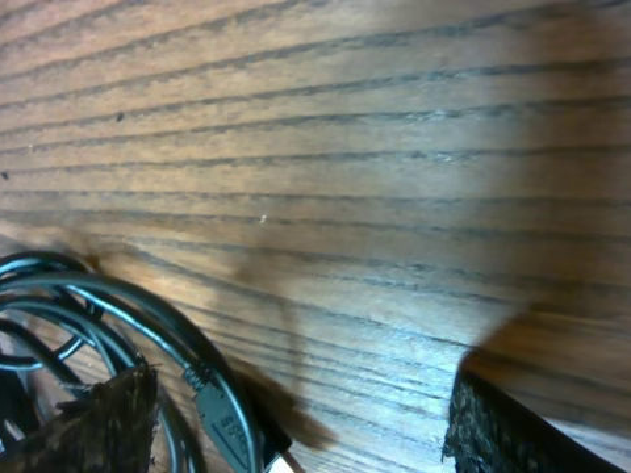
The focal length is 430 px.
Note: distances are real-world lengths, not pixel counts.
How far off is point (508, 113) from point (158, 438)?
0.153 metres

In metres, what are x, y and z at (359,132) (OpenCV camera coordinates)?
(0.009, -0.021, 0.087)

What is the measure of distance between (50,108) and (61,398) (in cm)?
12.0

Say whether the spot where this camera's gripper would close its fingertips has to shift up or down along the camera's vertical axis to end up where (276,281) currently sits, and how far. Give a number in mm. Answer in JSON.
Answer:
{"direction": "up", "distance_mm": 23}

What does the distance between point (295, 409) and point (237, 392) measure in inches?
0.73

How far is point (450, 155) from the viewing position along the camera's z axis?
0.081 m

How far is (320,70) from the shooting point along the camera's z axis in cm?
8.6

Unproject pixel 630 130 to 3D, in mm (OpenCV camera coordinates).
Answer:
(51, -17, 69)

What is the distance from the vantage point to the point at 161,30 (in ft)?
0.317

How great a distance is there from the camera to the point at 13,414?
0.577 feet

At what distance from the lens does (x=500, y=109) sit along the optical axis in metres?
0.075

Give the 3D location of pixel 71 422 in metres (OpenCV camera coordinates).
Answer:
(-0.038, 0.029, 0.065)

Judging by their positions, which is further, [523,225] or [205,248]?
[205,248]

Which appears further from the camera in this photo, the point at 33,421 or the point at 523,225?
the point at 33,421

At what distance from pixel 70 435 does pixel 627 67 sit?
10.1 centimetres

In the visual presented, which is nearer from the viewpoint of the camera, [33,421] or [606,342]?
[606,342]

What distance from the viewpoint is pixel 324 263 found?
0.101 meters

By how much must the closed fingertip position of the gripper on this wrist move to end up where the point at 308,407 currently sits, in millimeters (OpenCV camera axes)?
(0, 14, 24)

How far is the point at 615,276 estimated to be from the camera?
0.077 m

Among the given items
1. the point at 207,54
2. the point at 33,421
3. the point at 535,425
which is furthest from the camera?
the point at 33,421

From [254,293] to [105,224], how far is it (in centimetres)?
5.2

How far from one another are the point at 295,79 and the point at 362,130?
1.8 cm

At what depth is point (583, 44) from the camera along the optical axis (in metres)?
0.068

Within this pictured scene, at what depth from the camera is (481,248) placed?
0.279 feet

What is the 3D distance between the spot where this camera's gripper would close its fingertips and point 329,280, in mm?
25

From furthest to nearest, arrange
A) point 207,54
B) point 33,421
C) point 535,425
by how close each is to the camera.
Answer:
point 33,421 → point 207,54 → point 535,425

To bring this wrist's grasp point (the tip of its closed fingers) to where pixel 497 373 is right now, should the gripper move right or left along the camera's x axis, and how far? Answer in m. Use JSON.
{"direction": "right", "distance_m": 0.041}
